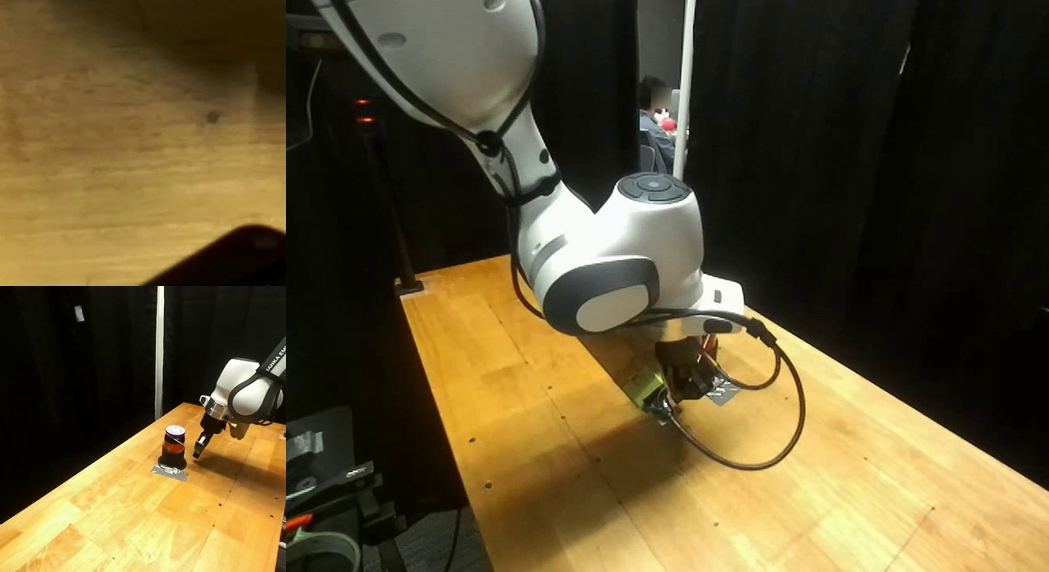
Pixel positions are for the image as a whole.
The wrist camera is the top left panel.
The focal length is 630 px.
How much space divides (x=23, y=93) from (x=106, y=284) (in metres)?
0.08

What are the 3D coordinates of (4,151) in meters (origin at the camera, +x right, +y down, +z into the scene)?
(-0.040, 0.002, 0.192)

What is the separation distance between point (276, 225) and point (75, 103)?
3.13 inches

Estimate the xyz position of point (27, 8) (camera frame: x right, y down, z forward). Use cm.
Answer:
(-2.9, -3.5, 16.6)

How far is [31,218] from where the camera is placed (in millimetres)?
207

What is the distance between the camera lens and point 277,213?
0.21 m

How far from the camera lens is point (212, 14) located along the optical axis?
0.17 meters

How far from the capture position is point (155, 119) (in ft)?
0.61

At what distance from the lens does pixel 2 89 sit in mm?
180

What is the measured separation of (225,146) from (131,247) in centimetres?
5.0

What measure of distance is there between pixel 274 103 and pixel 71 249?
0.277 ft

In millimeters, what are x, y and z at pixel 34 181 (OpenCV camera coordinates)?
(-32, 11, 199)

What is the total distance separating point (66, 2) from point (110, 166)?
54 mm

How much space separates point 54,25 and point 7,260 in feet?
0.29

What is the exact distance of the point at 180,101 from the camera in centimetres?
18.1

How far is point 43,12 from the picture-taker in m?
0.17

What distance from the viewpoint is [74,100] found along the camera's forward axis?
18.1cm

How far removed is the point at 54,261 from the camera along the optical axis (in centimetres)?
21.8
